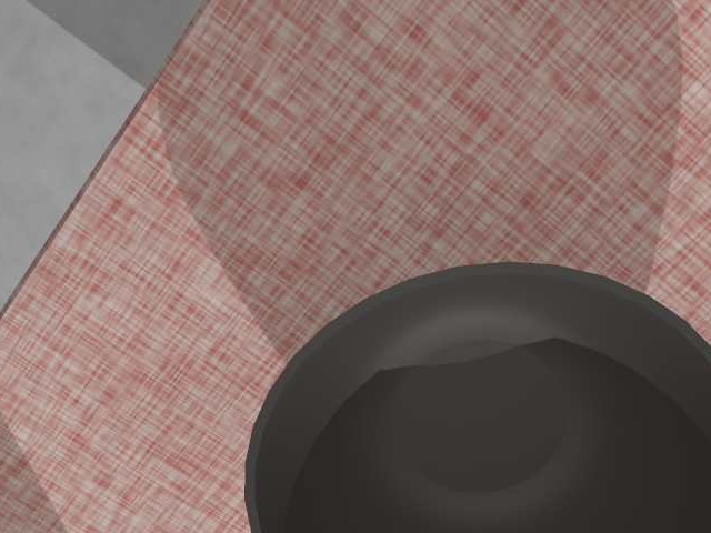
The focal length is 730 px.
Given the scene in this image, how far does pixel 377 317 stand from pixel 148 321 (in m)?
0.082

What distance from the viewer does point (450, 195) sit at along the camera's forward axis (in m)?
0.225

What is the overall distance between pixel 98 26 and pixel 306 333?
93.1 cm

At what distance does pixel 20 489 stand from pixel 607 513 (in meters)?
0.210

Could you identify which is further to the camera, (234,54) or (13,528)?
(13,528)

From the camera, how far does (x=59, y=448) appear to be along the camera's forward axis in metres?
0.264

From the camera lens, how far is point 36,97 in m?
1.069

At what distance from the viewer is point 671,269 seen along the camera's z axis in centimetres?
23.0

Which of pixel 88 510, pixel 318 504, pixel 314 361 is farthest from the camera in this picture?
pixel 88 510

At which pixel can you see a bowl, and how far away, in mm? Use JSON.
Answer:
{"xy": [502, 414], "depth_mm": 247}

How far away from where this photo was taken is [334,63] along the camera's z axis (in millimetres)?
213

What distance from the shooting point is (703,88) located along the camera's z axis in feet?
0.690

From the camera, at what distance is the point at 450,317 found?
0.232 m

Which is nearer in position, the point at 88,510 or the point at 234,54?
the point at 234,54

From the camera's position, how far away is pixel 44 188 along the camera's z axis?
3.663ft

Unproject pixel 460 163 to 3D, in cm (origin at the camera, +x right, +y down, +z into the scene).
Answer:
(3.2, -3.1, 22.1)

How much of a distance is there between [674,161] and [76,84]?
100.6cm

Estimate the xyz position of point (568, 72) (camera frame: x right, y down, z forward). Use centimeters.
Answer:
(6.2, -5.7, 21.1)
